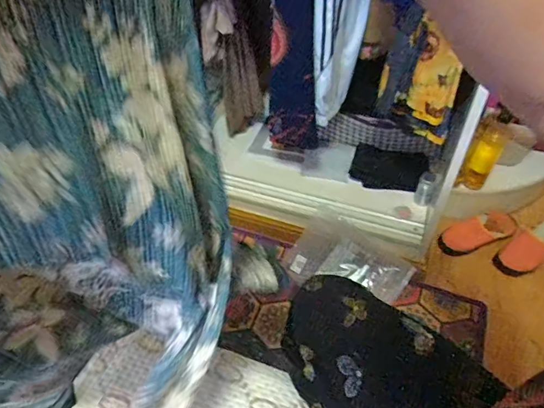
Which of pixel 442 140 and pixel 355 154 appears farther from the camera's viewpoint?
pixel 355 154

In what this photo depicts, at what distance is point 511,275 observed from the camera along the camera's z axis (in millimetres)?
1161

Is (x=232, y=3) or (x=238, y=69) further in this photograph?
(x=238, y=69)

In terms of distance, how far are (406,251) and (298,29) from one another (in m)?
0.625

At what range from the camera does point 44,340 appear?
11.31 inches

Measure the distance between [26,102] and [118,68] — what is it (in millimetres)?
53

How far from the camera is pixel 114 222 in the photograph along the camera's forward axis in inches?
10.13

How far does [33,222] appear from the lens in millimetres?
215

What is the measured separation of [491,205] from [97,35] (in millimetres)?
1252

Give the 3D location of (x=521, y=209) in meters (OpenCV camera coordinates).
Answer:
(0.729, 0.017, 1.251)

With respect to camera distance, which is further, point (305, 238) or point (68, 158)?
point (305, 238)

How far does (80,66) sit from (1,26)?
0.129 ft

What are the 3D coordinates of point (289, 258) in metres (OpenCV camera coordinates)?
(0.048, 0.152, 1.183)

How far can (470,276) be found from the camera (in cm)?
116.5

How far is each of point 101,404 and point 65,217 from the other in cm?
42.7

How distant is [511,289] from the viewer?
114.3 centimetres

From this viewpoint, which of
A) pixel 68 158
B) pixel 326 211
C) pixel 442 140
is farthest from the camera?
pixel 326 211

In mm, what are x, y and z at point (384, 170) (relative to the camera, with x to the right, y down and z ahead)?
(347, -105, 1321)

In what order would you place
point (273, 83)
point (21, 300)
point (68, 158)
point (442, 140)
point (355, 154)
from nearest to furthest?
point (68, 158) → point (21, 300) → point (442, 140) → point (273, 83) → point (355, 154)

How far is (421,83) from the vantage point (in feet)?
2.784

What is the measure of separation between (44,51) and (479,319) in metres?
1.169

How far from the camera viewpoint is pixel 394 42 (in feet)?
2.940

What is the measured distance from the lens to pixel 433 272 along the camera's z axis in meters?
1.140
